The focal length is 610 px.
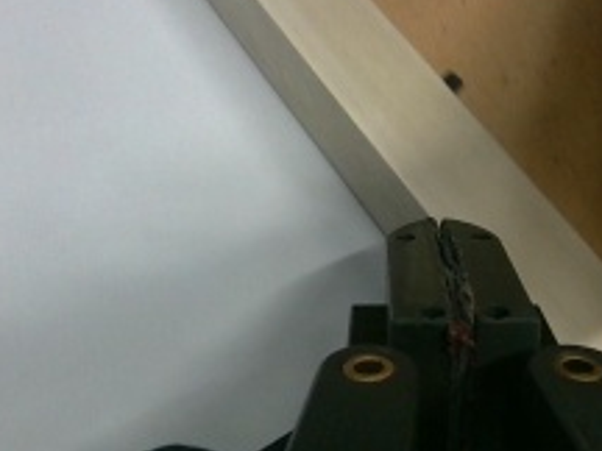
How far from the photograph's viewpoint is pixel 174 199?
14.5cm

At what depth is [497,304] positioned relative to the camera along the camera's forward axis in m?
0.078

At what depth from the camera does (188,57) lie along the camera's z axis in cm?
16.3

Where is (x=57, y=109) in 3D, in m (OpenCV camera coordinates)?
(-0.056, -0.027, 0.151)

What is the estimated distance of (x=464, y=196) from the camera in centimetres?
11.9

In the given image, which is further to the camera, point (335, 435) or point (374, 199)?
point (374, 199)

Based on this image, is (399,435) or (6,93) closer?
(399,435)

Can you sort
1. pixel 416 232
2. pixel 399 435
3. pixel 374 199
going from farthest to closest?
pixel 374 199, pixel 416 232, pixel 399 435

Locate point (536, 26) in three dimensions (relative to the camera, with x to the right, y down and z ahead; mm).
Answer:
(67, -57, 167)

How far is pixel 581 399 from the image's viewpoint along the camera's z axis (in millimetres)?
62

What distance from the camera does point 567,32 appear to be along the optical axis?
0.168 meters

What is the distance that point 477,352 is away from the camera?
7.6 centimetres

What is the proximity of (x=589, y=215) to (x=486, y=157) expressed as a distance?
3.6cm

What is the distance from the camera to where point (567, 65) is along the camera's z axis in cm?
16.2

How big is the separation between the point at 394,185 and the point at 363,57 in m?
0.037

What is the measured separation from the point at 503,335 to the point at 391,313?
0.015 metres

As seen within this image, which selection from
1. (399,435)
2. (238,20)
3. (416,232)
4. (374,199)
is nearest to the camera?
(399,435)

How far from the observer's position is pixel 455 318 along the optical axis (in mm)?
79

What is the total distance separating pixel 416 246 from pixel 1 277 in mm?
88

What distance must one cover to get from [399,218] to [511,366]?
5.4 cm

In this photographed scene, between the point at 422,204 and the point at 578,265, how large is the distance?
0.035 metres

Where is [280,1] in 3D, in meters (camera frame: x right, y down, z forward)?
(-0.005, -0.056, 0.154)

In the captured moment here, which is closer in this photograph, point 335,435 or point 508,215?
point 335,435
